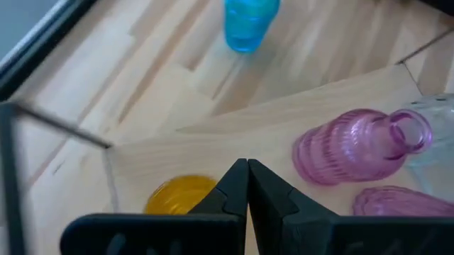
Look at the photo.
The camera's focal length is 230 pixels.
<question>Edge to edge, how wide is the ribbed pink vase @ 353,149, in cm?</question>
<answer>approx. 5.9 cm</answer>
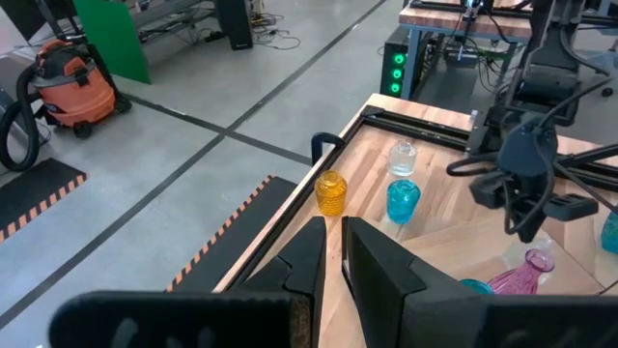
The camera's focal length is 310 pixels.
<question>Edge to edge, how wide is the yellow vase, in cm?</question>
<answer>approx. 6.6 cm</answer>
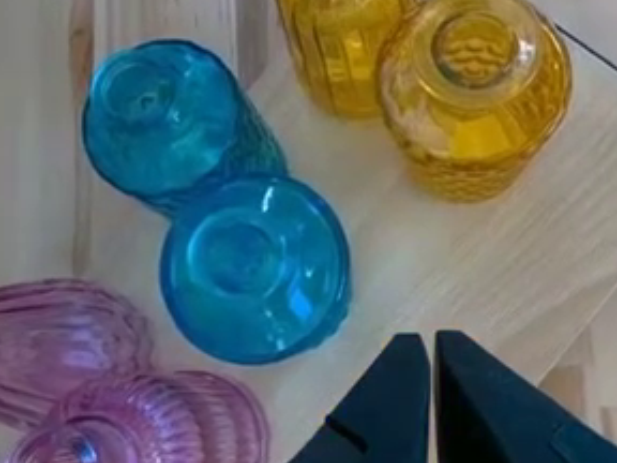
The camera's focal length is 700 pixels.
<question>Edge to edge, how wide is the blue vase @ 178,136, in cm?</question>
<answer>approx. 6.1 cm</answer>
